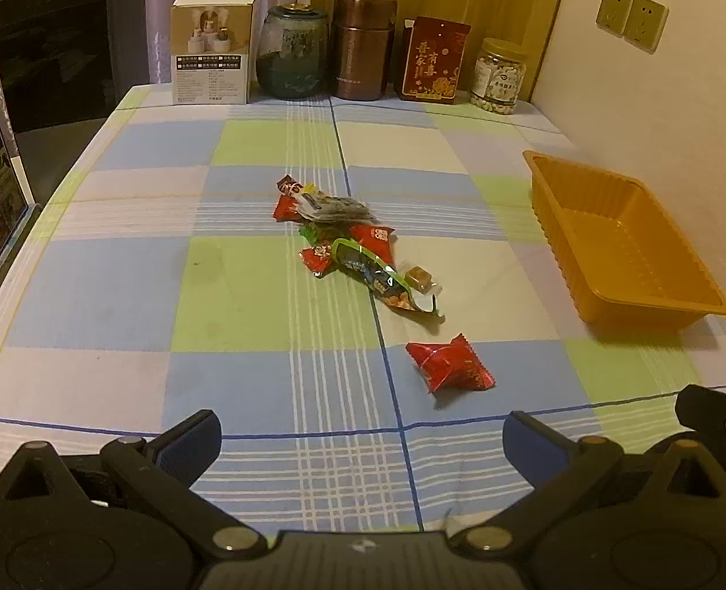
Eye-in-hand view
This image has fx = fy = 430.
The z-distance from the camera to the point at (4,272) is 72.8 cm.
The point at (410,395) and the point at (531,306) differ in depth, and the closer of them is the point at (410,395).
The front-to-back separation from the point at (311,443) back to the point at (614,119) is 34.0 cm.
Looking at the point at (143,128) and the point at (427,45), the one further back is the point at (427,45).
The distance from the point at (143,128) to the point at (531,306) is 61.2 cm.
